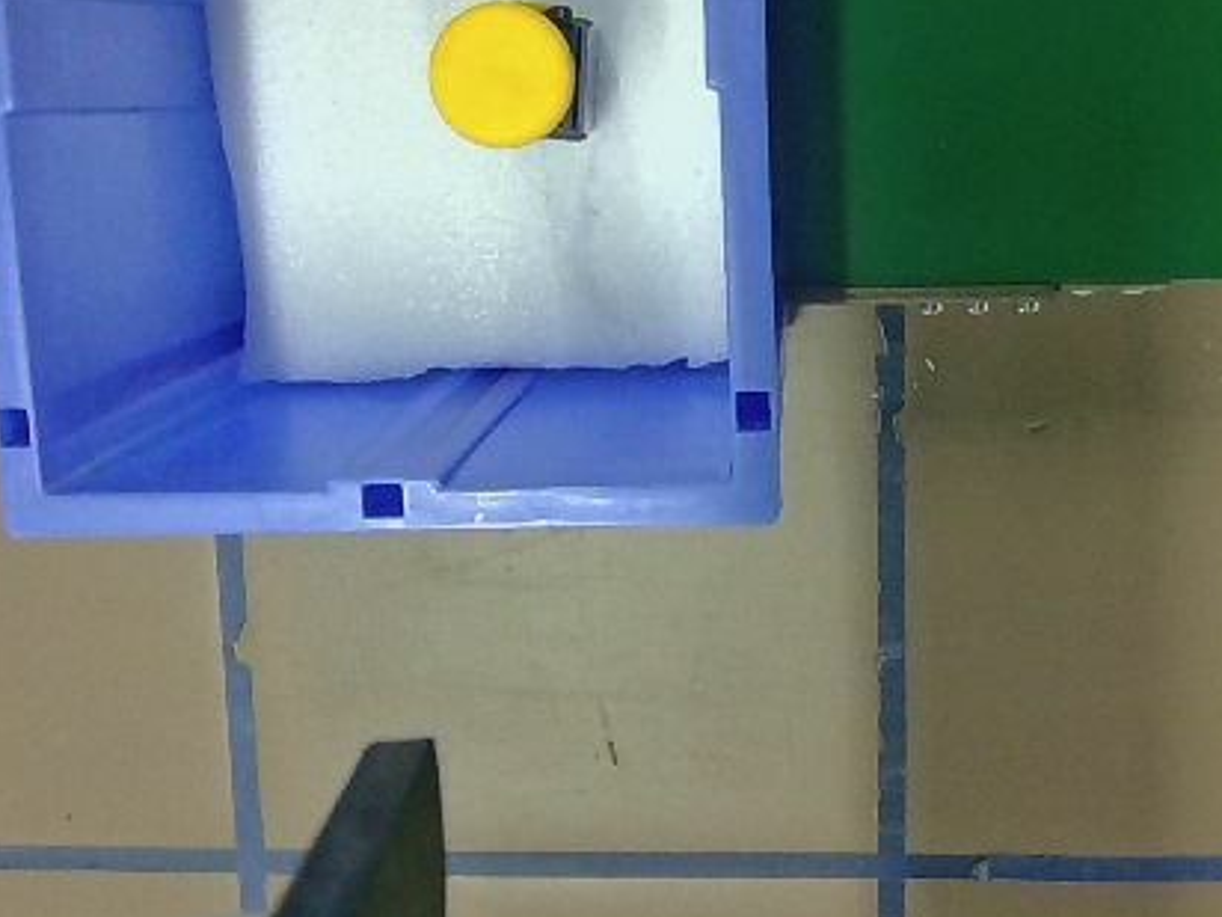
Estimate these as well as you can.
Does the yellow cap at (502, 57) measure wider than 1.7 cm across? Reply YES or NO.
YES
So how far is the white foam at (410, 250) from the yellow cap at (502, 57)?
Approximately 10.8 cm
